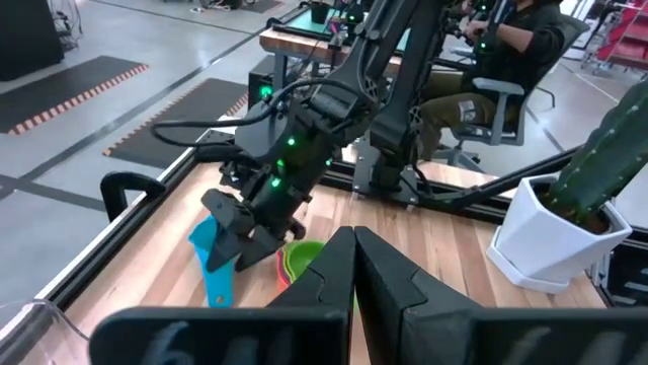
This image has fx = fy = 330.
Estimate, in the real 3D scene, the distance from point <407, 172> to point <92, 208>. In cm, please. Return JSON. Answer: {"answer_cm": 166.5}
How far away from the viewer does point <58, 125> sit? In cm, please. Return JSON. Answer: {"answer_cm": 216.4}
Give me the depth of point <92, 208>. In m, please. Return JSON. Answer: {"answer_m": 1.641}
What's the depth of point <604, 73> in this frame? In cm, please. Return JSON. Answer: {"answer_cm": 519.4}
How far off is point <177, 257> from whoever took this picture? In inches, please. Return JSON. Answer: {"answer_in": 18.0}
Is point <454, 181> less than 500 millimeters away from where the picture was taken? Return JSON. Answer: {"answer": false}
